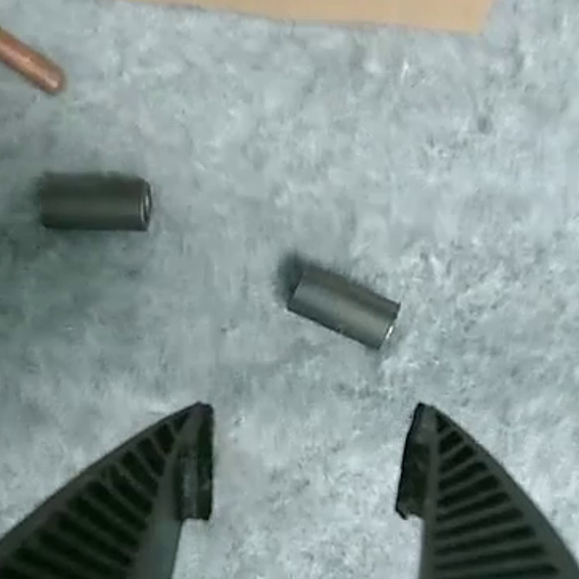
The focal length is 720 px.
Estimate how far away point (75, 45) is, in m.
0.261
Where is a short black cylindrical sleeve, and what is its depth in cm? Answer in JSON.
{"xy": [94, 205], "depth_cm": 23.6}
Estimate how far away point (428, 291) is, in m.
0.248
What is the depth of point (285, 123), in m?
0.258
